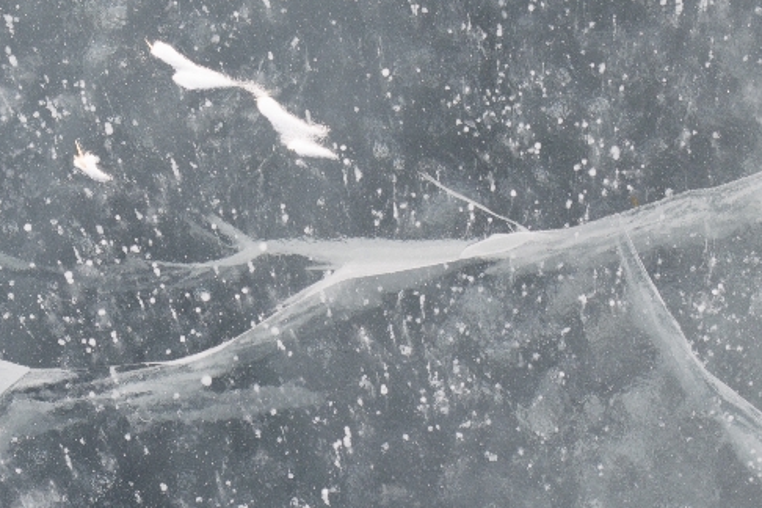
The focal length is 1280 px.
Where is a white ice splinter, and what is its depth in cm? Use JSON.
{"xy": [265, 102], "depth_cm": 90.2}
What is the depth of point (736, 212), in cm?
88.8
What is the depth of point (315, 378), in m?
0.91
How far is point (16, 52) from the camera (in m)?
0.91
